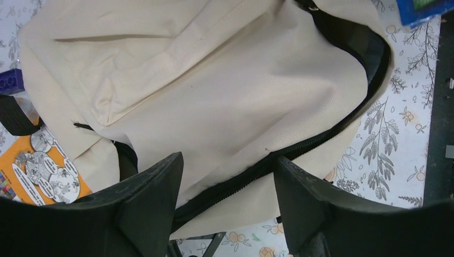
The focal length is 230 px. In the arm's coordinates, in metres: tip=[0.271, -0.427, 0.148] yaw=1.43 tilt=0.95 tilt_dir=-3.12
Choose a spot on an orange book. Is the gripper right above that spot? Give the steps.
Orange book: pixel (42, 181)
Spot straight below the gripper: (227, 159)
Error right in the picture ≈ -0.288 m
Error up in the picture ≈ -0.043 m
Picture right, in the arm's axes = (cos(yaw), sin(yaw)) = (cos(1.43), sin(1.43)) = (0.140, 0.990)
Picture up, in the arm's axes = (-sin(yaw), cos(yaw)) = (-0.990, 0.140)
Move = error right × picture right + error up × picture up = -0.288 × (0.140, 0.990) + (-0.043) × (-0.990, 0.140) = (0.002, -0.291) m
New position = tip + move = (0.271, -0.427) + (0.002, -0.291) = (0.273, -0.718) m
Distance to move = √(0.002² + (-0.291)²) = 0.291 m
Lined up (within 0.02 m)? 0.291 ≥ 0.02, so no
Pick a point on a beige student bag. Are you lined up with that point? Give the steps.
Beige student bag: pixel (235, 82)
Spot straight below the gripper: (227, 159)
Error right in the picture ≈ 0.002 m
Error up in the picture ≈ 0.058 m
Picture right, in the arm's axes = (cos(yaw), sin(yaw)) = (cos(1.43), sin(1.43)) = (0.140, 0.990)
Picture up, in the arm's axes = (-sin(yaw), cos(yaw)) = (-0.990, 0.140)
Move = error right × picture right + error up × picture up = 0.002 × (0.140, 0.990) + 0.058 × (-0.990, 0.140) = (-0.057, 0.010) m
New position = tip + move = (0.271, -0.427) + (-0.057, 0.010) = (0.214, -0.417) m
Distance to move = √((-0.057)² + 0.010²) = 0.058 m
Lined up (within 0.02 m)? 0.058 ≥ 0.02, so no
